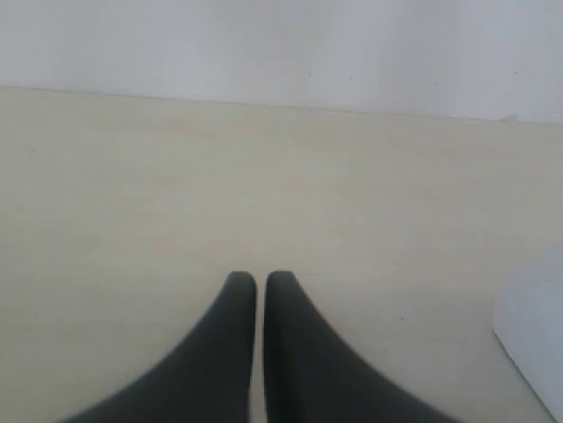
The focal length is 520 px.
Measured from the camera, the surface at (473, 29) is 63.7 cm away.
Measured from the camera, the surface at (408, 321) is 38.5 cm away.
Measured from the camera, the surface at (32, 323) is 35.1 cm away.
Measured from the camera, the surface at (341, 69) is 65.9 cm away.
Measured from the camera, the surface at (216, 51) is 63.3 cm away.
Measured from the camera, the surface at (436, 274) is 43.4 cm away.
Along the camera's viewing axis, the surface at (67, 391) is 31.2 cm out.
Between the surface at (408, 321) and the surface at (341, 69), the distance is 37.7 cm.
